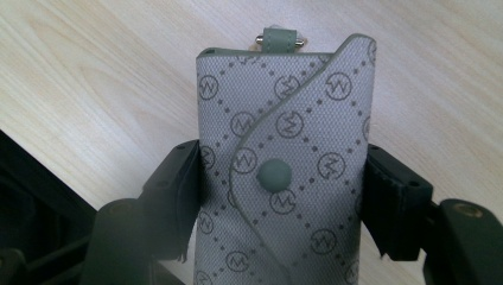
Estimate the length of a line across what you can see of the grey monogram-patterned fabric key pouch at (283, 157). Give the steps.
Actual size ≈ 5.1 cm
Edge pixels: (202, 156), (364, 158)
Apparent size = sqrt((364 - 202)^2 + (158 - 156)^2) = 162 px
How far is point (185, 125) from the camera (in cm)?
15.7
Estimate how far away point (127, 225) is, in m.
0.060
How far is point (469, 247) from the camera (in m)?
0.052
